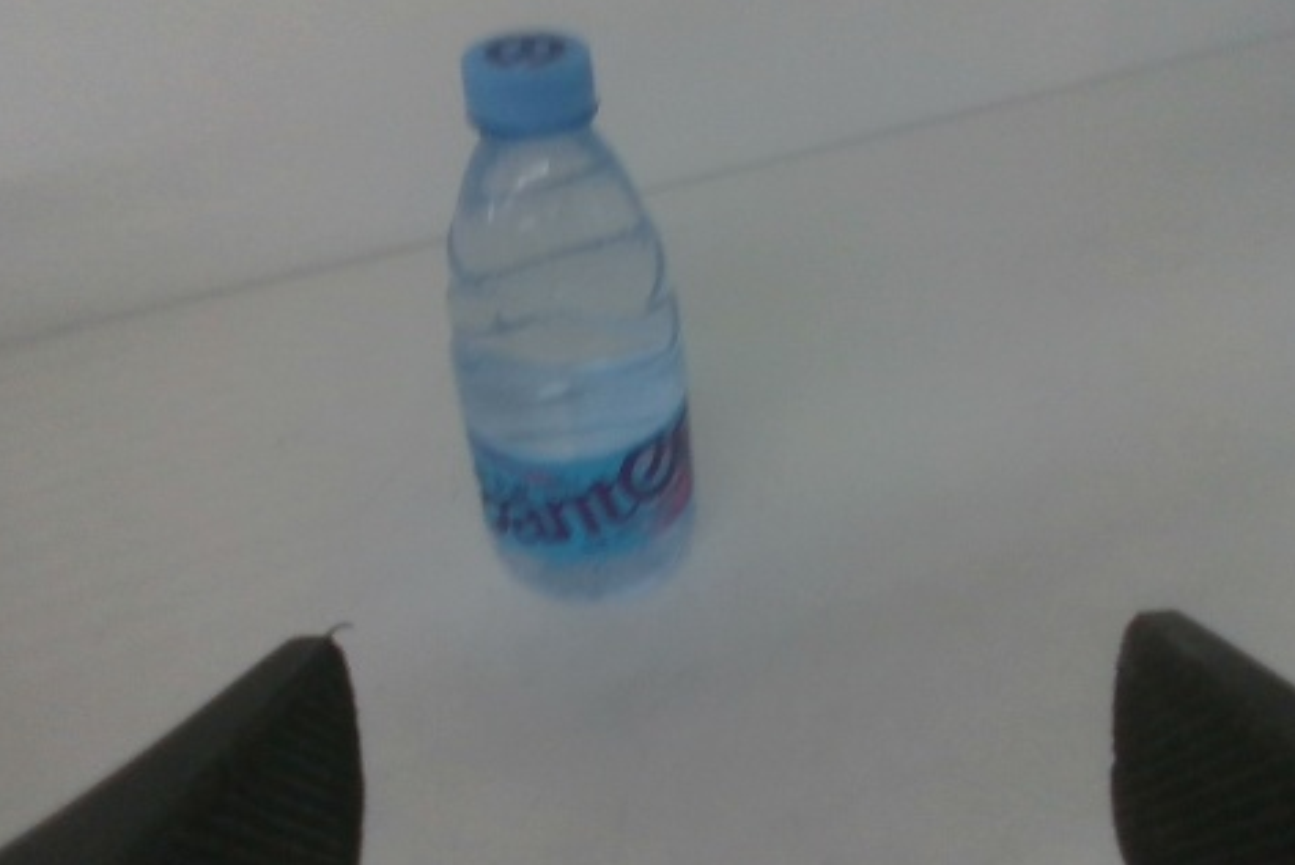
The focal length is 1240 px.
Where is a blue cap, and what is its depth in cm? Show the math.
Location: (525, 67)
Endpoints: (464, 91), (592, 74)
Apparent size = √((592 - 464)² + (91 - 74)²) = 129 px
Actual size ≈ 3.1 cm
Distance = focal length · actual size / apparent size = 1240 · 3.1 / 129 = 29.8 cm
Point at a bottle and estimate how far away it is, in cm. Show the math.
Location: (563, 300)
Endpoints: (452, 327), (676, 302)
Apparent size = √((676 - 452)² + (327 - 302)²) = 225 px
Actual size ≈ 6.3 cm
Distance = focal length · actual size / apparent size = 1240 · 6.3 / 225 = 34.7 cm
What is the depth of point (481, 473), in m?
0.36
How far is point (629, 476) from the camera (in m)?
0.36
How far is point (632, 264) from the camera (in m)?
0.34
